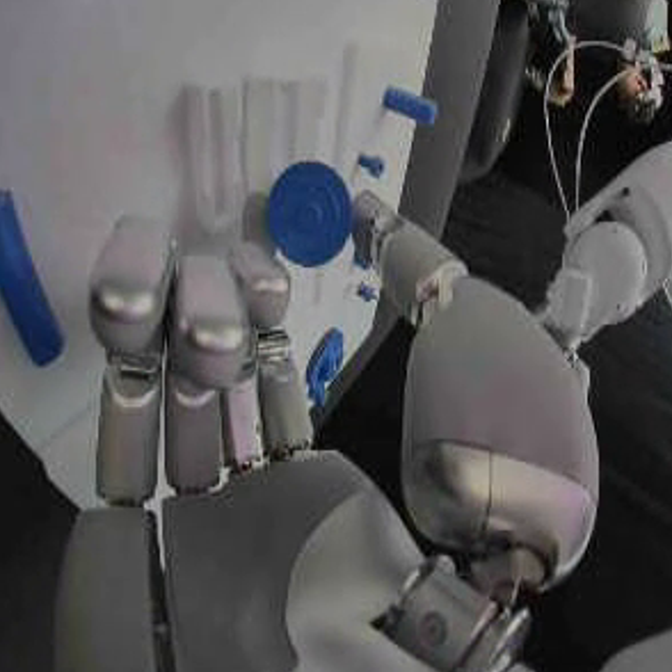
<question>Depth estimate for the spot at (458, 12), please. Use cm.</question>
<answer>26.9 cm.</answer>
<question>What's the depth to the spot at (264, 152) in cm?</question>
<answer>14.0 cm.</answer>
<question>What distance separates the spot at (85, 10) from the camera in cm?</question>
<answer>4.9 cm.</answer>
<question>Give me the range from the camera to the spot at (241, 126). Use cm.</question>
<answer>12.0 cm.</answer>
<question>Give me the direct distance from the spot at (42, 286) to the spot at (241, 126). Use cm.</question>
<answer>9.9 cm.</answer>
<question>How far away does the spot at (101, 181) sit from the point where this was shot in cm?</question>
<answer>8.3 cm.</answer>
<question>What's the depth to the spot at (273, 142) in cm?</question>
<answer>14.2 cm.</answer>
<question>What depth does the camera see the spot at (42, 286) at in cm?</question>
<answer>7.7 cm.</answer>
